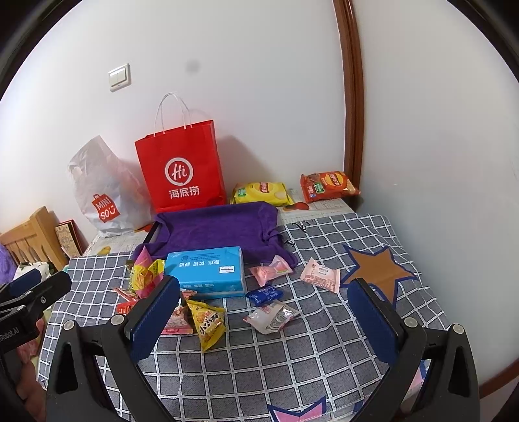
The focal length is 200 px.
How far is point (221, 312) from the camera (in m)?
0.318
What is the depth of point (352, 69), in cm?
49.0
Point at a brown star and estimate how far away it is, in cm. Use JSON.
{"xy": [378, 268], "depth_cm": 36.3}
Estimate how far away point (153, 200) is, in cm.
54.8
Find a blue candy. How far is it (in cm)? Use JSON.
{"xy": [264, 294], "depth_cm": 31.5}
